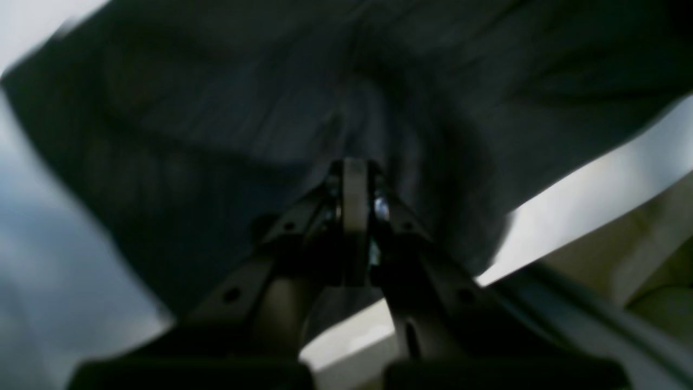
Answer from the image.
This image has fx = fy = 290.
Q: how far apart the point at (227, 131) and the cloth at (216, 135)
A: ~7 mm
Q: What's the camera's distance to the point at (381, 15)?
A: ~181 mm
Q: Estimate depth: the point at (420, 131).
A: ~202 mm
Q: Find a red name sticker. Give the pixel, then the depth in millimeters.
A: not in frame
